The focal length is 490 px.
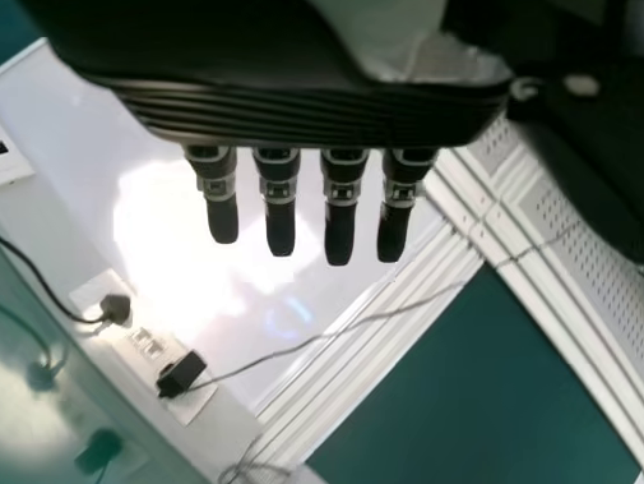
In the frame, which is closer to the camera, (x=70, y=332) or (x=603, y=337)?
(x=70, y=332)

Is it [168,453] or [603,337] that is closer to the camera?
[168,453]

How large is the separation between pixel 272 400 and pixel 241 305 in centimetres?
12.8

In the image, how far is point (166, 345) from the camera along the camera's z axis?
21.31 inches

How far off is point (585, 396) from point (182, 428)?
0.685m

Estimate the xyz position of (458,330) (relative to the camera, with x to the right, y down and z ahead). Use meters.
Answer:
(0.205, 0.133, 0.717)

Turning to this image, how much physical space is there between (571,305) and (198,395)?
0.635 metres

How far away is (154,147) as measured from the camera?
0.624 meters

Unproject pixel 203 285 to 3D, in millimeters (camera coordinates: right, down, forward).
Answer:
(-150, 55, 611)

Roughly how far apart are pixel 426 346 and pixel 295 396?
0.678 feet

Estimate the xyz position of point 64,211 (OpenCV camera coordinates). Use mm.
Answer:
(-319, -39, 560)

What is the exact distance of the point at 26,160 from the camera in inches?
21.94

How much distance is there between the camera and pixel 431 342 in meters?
0.699

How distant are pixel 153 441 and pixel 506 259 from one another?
0.575 m

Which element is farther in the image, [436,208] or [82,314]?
[436,208]

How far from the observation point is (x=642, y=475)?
0.796 metres

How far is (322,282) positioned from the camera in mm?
665

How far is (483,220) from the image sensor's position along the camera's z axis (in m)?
0.747

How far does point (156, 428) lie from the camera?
0.474 meters

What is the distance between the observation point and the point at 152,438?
0.465m

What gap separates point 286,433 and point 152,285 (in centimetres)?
25.4
